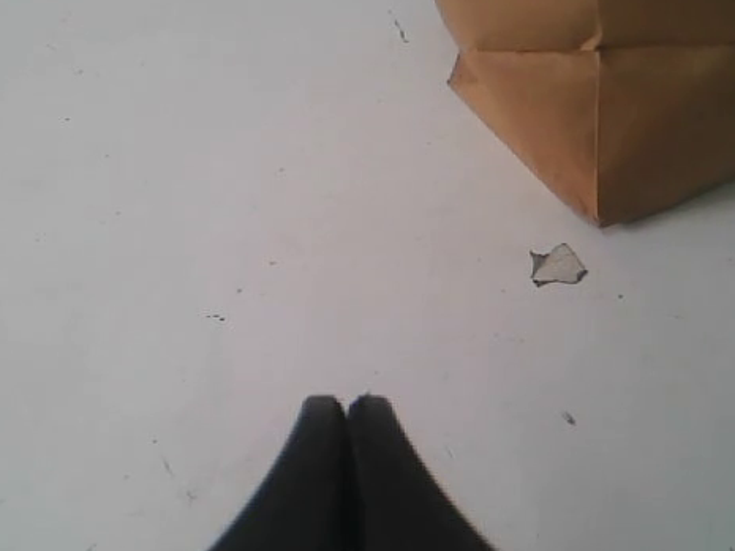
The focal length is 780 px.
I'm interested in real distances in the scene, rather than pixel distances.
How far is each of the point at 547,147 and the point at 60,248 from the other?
23.4 centimetres

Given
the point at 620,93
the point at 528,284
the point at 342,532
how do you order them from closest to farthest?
the point at 342,532 < the point at 620,93 < the point at 528,284

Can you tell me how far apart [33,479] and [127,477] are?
3.7 centimetres

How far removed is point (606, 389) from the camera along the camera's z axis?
10.38 inches

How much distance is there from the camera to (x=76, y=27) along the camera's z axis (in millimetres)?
547

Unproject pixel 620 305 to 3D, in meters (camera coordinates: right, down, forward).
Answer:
(0.091, 0.011, 0.287)

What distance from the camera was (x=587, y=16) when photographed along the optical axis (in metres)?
0.243

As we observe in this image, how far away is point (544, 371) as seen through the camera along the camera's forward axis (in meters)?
0.273

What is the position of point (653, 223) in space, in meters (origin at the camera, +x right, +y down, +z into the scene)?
(0.112, -0.021, 0.311)

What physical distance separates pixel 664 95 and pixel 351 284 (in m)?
0.136

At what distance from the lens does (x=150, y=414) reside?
11.52 inches

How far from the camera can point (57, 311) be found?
343 mm

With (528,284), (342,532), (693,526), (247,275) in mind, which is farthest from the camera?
(247,275)

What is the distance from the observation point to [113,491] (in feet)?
0.891

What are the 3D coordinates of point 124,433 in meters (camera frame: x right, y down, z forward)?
(-0.090, 0.059, 0.288)

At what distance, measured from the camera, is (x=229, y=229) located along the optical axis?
14.18 inches

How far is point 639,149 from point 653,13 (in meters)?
0.054

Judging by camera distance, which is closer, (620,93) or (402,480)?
(402,480)

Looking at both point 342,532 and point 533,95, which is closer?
point 342,532

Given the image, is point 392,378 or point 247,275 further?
point 247,275

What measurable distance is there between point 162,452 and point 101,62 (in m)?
0.318

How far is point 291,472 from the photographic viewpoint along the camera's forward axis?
92 mm

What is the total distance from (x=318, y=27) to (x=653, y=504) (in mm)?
345
